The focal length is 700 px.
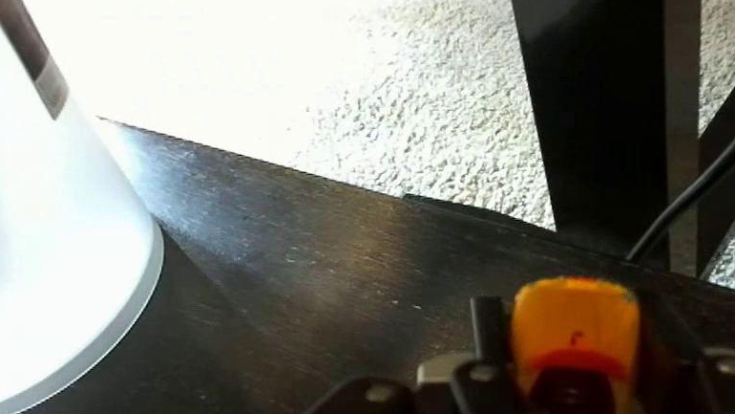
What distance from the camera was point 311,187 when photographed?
1.352ft

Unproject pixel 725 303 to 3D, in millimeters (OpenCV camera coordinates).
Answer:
(147, 39, 272)

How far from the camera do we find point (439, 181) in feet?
3.491

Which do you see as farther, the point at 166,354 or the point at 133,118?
the point at 133,118

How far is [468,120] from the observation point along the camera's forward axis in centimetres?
113.7

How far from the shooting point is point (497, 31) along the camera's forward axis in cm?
127.9

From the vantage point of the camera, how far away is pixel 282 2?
5.393ft

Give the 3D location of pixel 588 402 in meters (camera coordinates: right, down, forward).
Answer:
(0.046, 0.040, 0.138)

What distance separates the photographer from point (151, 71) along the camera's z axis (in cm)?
162.7

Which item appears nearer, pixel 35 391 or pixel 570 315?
pixel 570 315

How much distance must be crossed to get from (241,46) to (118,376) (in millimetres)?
1294

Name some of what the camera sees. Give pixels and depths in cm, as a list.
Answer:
- dark table (304,266): 36.8 cm

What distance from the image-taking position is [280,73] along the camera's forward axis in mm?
1441

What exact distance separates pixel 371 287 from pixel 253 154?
3.175 feet

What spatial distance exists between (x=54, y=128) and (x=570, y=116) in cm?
30.3

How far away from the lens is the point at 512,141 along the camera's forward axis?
3.494ft

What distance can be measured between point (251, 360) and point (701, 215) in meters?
0.573

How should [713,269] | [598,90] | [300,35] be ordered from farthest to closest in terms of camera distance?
[300,35] → [713,269] → [598,90]
